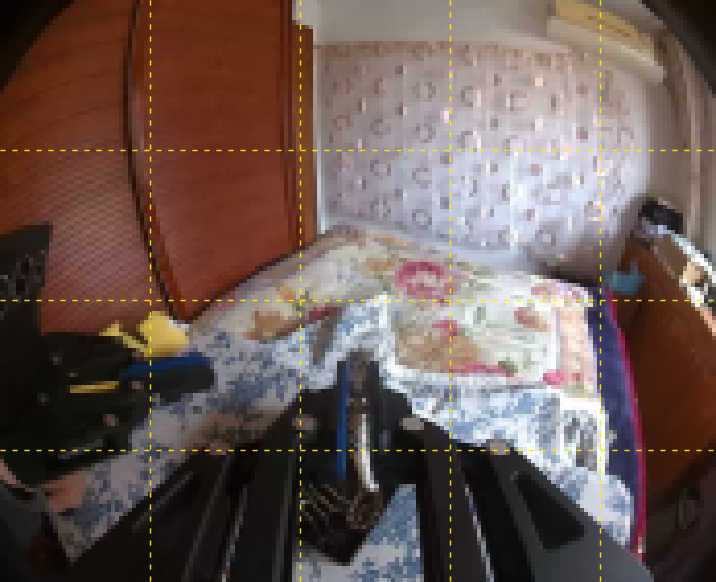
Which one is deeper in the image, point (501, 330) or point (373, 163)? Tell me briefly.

From the camera's viewpoint, the farther of point (373, 163) and point (501, 330) is point (373, 163).

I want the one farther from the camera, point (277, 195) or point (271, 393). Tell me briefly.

Of point (277, 195) and point (271, 393), the more distant from the viewpoint is point (277, 195).

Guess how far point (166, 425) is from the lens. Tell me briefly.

In this image, the depth of point (166, 425) is roughly 0.269 m.

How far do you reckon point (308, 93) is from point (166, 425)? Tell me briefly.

Measured point to point, point (308, 93) and point (166, 425) are 2.286 m apart.

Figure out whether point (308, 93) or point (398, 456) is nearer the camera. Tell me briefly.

Of point (398, 456) and point (308, 93), the camera is closer to point (398, 456).

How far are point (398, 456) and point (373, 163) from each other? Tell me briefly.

The direct distance between point (398, 456) and point (373, 163) works out to 2.128 m.

